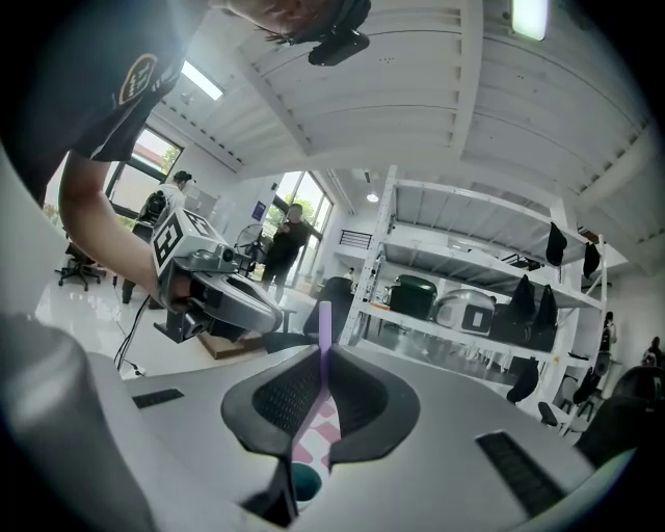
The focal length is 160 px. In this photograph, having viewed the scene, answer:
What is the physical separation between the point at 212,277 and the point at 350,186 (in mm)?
6059

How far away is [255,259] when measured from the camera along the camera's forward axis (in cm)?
329.2

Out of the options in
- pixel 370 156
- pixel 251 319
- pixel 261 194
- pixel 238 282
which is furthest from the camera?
pixel 261 194

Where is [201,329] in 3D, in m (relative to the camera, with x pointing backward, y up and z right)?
(-0.156, -0.083, -0.169)

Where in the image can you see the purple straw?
[323, 348]

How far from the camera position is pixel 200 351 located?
3.745 ft

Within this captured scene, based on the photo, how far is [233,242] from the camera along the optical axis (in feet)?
9.796

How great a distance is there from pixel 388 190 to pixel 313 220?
4.778 metres

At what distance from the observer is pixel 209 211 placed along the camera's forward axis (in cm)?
215.6

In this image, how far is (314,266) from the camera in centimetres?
585.3

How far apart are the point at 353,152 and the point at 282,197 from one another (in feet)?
9.532

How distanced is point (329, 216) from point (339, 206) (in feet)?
2.020

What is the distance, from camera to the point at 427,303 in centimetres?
85.5

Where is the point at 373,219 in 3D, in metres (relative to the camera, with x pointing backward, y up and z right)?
(-6.159, 1.870, 1.660)

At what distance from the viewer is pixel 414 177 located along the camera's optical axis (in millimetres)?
2773

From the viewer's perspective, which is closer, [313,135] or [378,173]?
[313,135]

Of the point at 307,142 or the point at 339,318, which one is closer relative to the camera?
the point at 339,318

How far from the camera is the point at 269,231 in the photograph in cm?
395.0
